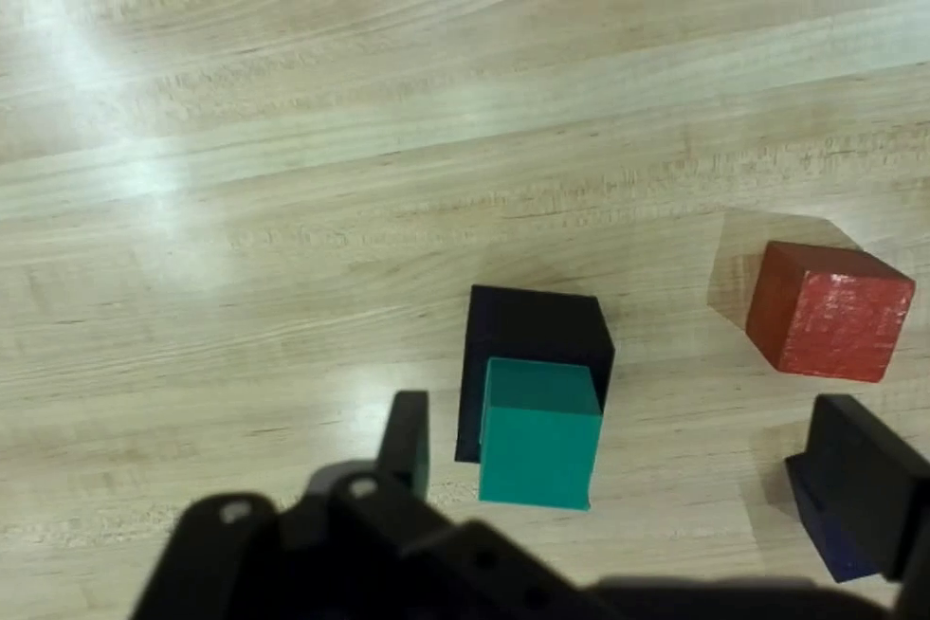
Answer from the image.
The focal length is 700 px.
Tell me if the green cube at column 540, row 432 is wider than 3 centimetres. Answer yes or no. Yes
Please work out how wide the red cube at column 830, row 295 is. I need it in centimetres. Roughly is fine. 7 centimetres
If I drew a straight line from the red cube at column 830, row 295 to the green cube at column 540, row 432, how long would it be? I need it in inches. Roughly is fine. 6 inches
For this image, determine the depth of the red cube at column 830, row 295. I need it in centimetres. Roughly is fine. 31 centimetres
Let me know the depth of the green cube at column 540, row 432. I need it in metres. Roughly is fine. 0.27 metres
